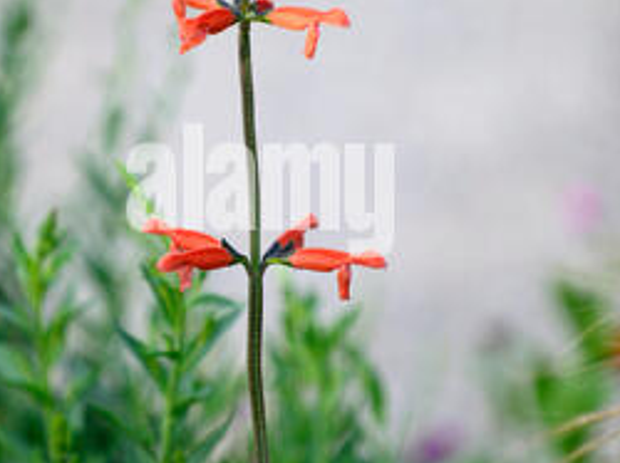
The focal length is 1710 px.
- How long is the pair of orange flowers near x=279, y=253, as best you can tell? Measure in centimetres.
- approximately 7.6 cm
- please estimate depth for the pair of orange flowers near x=279, y=253
Measure in centimetres.
- approximately 54.0 cm
